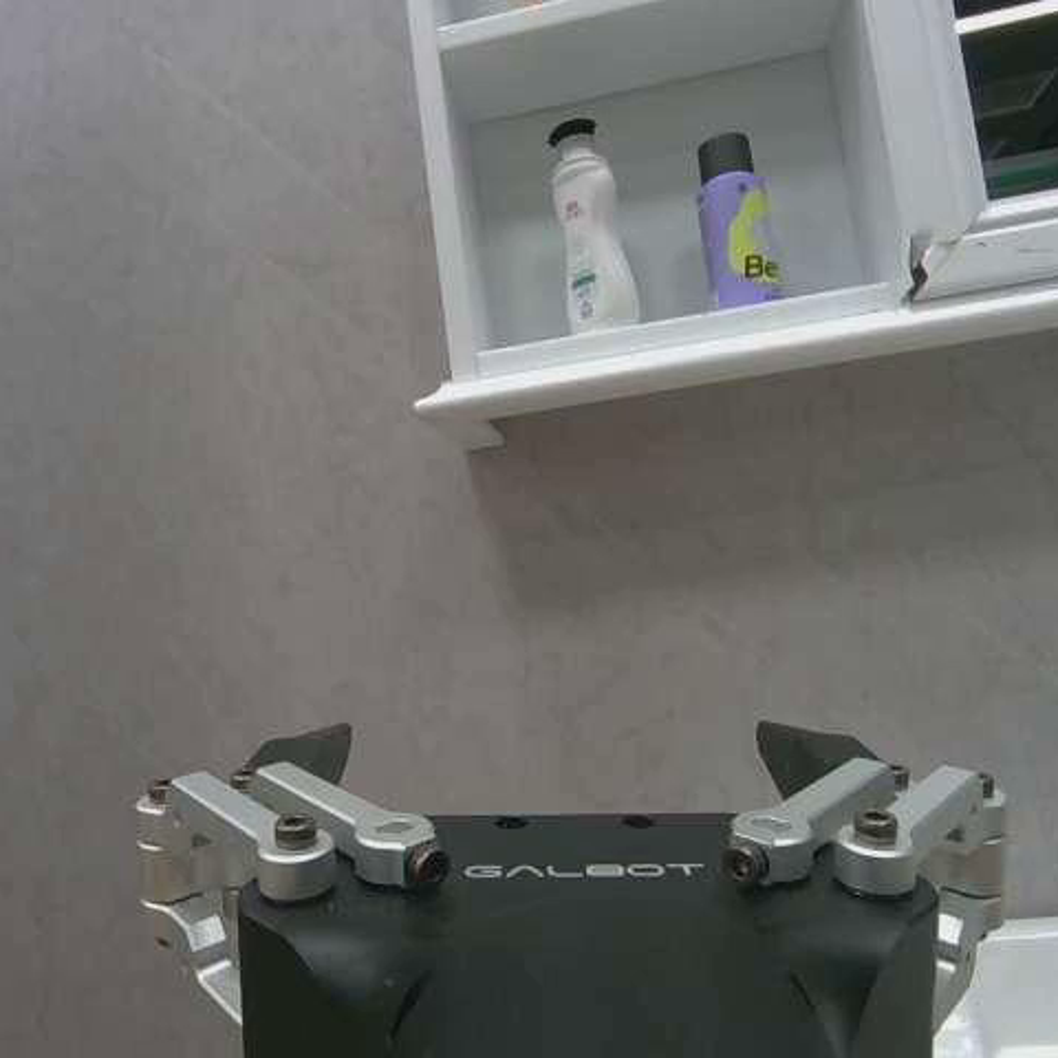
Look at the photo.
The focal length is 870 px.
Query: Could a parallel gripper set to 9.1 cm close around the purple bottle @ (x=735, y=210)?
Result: yep
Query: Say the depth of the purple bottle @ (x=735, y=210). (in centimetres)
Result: about 53.2 cm
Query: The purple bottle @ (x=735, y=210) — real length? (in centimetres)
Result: about 10.9 cm
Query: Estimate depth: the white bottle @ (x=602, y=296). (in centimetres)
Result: about 53.9 cm
